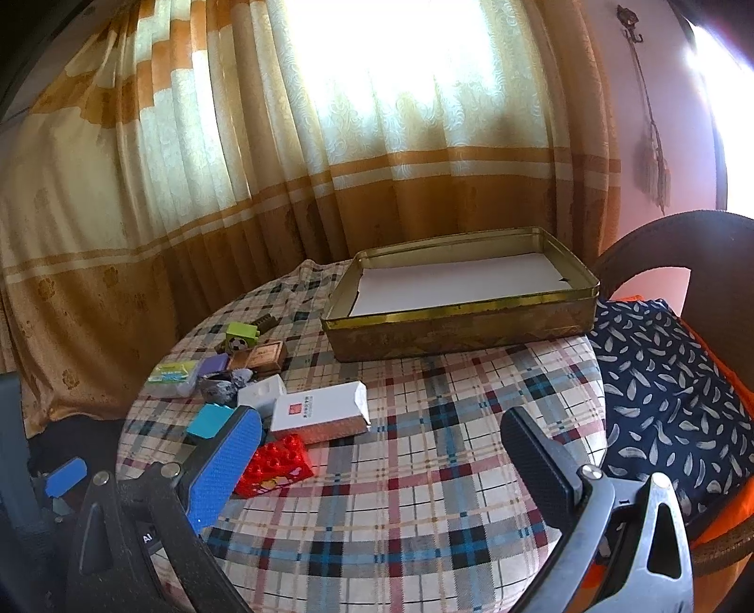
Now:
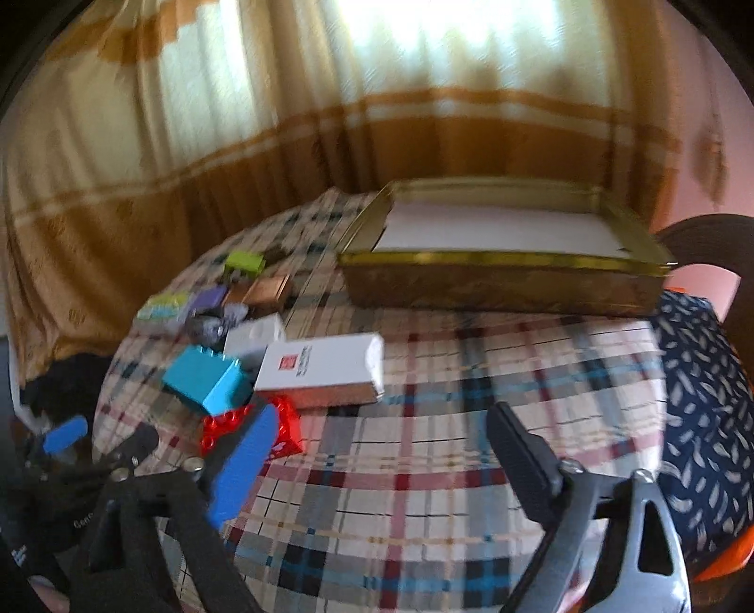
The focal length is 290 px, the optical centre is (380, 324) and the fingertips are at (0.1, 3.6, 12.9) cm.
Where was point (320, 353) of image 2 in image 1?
[319, 399]
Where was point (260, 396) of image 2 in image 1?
[275, 436]
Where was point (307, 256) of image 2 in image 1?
[294, 323]
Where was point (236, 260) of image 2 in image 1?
[235, 330]
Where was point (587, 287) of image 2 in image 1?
[527, 320]
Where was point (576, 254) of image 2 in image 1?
[516, 296]
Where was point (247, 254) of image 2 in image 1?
[241, 324]
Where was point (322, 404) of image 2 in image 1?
[325, 438]
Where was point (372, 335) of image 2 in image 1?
[357, 382]
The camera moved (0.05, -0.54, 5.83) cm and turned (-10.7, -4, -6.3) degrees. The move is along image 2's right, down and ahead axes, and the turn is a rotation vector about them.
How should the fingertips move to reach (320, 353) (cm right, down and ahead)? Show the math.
In image 1: (319, 399)
Lens distortion: too large to triangulate
Estimated depth: about 17.7 cm
Right of the camera = (x - centre x) * depth / focal length = (320 - 380) * 17.7 / 290 = -3.7 cm
Down from the camera = (y - centre y) * depth / focal length = (353 - 324) * 17.7 / 290 = 1.8 cm
From the fingertips = (right, down, depth) - fingertips = (-3.7, 1.8, 17.7) - (0.1, 3.6, 12.9) = (-3.8, -1.8, 4.8) cm
Between the fingers? no
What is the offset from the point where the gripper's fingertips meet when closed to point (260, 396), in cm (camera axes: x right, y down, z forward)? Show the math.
In image 1: (275, 436)
Lens distortion: too large to triangulate
Estimated depth: about 16.6 cm
Right of the camera: about -7.5 cm
Down from the camera: about 4.4 cm
From the fingertips = (right, down, depth) - fingertips = (-7.5, 4.4, 16.6) - (0.1, 3.6, 12.9) = (-7.6, 0.8, 3.7) cm
Between the fingers? no
